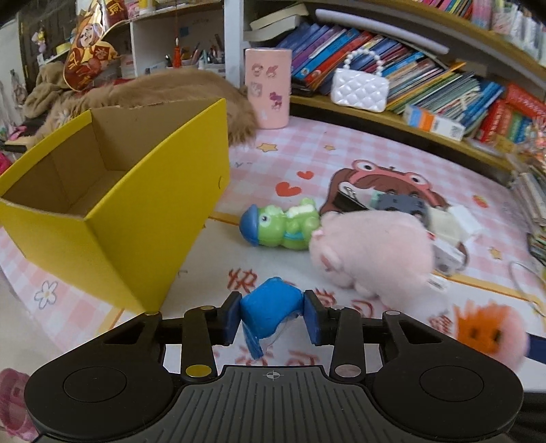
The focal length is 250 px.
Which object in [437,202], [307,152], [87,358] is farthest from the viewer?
[307,152]

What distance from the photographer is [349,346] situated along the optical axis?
2.82 inches

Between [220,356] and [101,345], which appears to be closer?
[101,345]

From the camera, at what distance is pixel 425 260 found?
0.575ft

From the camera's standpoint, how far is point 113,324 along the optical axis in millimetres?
184

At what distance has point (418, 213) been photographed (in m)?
0.242

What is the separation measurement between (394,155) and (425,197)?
0.132 meters

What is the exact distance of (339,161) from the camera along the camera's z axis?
1.290 feet

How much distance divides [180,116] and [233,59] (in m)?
0.314

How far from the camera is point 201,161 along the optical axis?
234 millimetres

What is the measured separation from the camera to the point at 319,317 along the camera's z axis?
0.336 ft

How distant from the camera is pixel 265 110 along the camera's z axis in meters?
0.441

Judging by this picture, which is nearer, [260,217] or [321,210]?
[260,217]

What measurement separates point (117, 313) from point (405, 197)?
321mm

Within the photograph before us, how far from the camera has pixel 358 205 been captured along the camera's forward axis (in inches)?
11.32

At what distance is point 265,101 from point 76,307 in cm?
43.8

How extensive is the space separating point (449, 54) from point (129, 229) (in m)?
0.714

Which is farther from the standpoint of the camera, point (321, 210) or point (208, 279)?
point (321, 210)

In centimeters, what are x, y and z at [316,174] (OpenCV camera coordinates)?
(6.1, -8.7, 36.0)

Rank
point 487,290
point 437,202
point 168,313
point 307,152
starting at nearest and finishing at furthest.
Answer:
point 168,313, point 487,290, point 437,202, point 307,152

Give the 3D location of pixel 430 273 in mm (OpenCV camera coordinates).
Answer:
(129, 32, 181)

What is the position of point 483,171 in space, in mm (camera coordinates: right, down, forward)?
(516, -156, 458)

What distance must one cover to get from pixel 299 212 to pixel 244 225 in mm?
52
